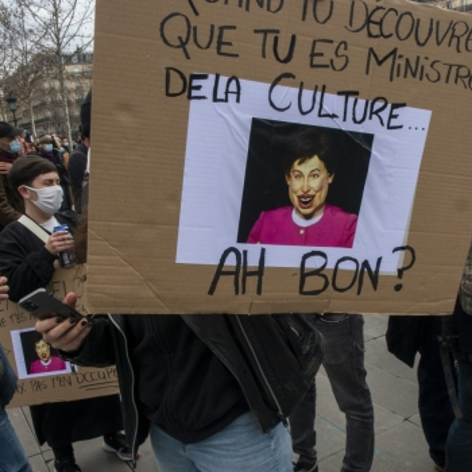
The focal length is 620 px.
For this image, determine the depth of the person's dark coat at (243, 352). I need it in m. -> Its depth is about 1.350 meters.
